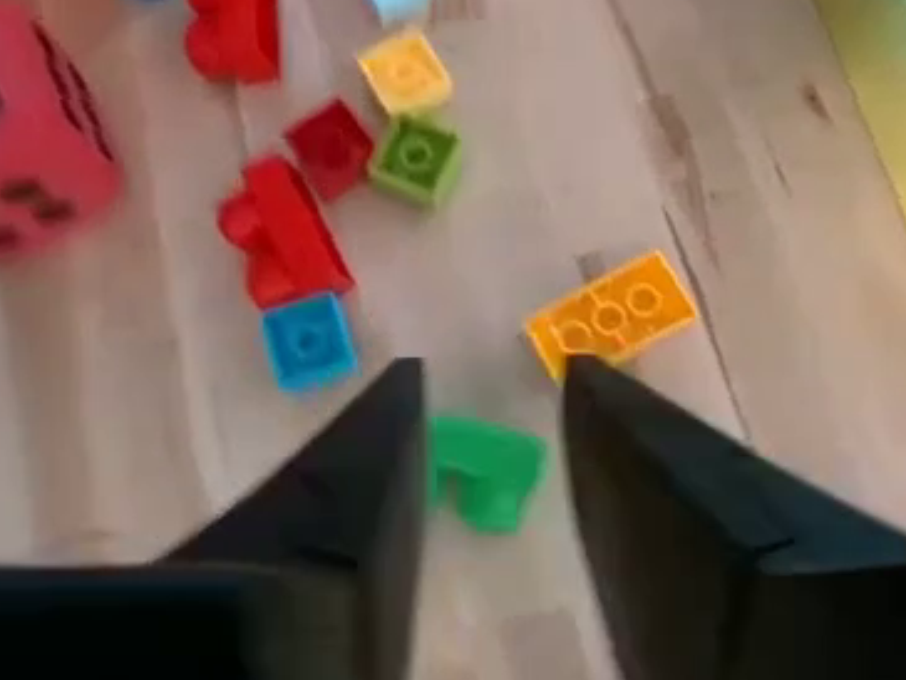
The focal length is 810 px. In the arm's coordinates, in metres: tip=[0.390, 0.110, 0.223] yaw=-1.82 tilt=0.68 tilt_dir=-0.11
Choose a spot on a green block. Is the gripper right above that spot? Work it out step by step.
Green block: at (487, 470)
Where the gripper would land: (523, 482)
Offset right in the picture ~ -0.012 m
Offset up in the picture ~ 0.004 m
Picture right, in the arm's axes = (cos(yaw), sin(yaw)) = (cos(-1.82), sin(-1.82)) = (-0.247, -0.969)
Picture up, in the arm's axes = (-sin(yaw), cos(yaw)) = (0.969, -0.247)
Move = offset right * picture right + offset up * picture up = -0.012 * (-0.247, -0.969) + 0.004 * (0.969, -0.247) = (0.007, 0.011) m
New position = tip + move = (0.390, 0.110) + (0.007, 0.011) = (0.397, 0.121) m
Distance to move = sqrt(0.007**2 + 0.011**2) = 0.013 m
Lined up (within 0.02 m)? 0.013 < 0.02, so yes
